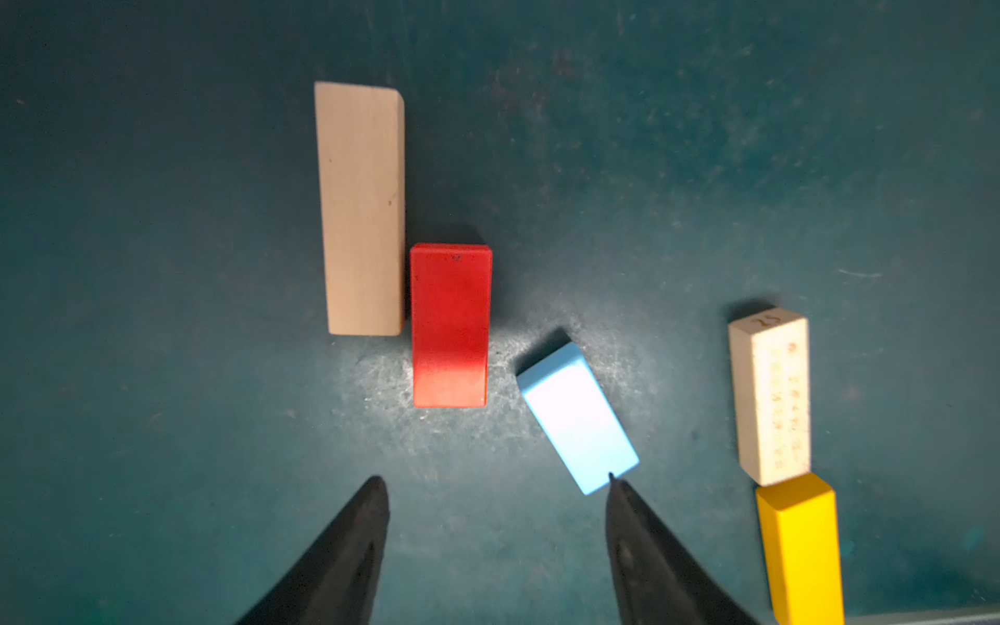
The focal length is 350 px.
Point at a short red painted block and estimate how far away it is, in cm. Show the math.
Location: (450, 325)
Opposite edges: (451, 244), (451, 408)
Size in the image = 408 - 244 = 164 px
Physical size ≈ 5.4 cm
Depth = focal length * physical size / size in the image = 350 * 5.4 / 164 = 11.5 cm
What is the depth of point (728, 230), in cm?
13.9
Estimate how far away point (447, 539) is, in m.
0.161
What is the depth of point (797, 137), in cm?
13.2
